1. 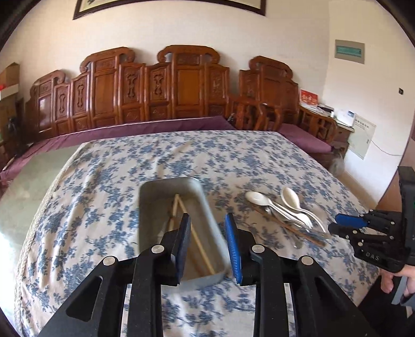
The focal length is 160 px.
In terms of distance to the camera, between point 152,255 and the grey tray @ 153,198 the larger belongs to the grey tray @ 153,198.
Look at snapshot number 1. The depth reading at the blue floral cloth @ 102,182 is 37.8 cm.
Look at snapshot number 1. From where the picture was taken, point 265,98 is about 138.7 cm away.
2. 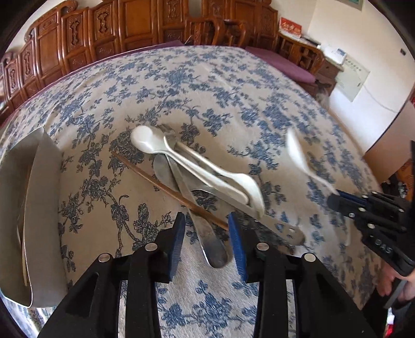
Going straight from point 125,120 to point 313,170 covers 27.3 cm.
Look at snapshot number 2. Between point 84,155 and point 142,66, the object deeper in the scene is point 142,66.
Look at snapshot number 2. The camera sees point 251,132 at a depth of 20.4 cm.
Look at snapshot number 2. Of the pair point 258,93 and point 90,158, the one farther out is point 258,93.
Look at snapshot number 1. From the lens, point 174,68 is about 112.7 cm away.
